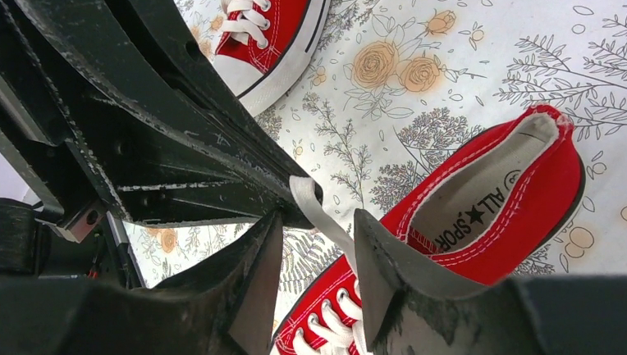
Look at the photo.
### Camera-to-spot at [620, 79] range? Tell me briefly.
The spot at [620, 79] appears at a camera distance of 18.3cm.

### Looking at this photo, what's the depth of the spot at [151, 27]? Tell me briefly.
The depth of the spot at [151, 27] is 11.9cm.

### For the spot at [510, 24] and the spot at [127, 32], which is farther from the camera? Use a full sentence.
Of the spot at [510, 24] and the spot at [127, 32], the camera is farther from the spot at [510, 24].

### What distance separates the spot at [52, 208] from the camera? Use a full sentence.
Relative to the camera, the spot at [52, 208] sits at a depth of 13.7cm.

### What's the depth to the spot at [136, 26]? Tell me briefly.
The camera depth at the spot at [136, 26] is 11.7cm.

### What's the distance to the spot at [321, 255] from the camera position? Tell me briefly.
The depth of the spot at [321, 255] is 27.3cm.

